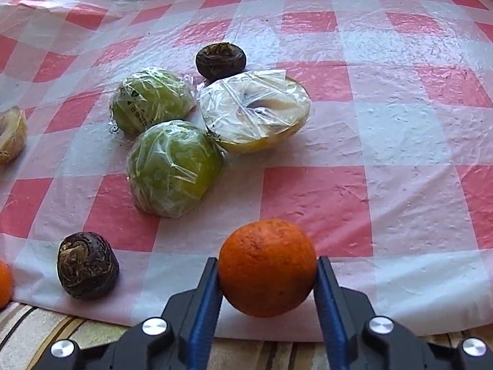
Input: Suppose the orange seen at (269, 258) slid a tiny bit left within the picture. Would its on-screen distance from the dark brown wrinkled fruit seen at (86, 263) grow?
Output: no
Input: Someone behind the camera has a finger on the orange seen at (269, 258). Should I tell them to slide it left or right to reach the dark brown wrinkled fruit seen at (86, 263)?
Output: left
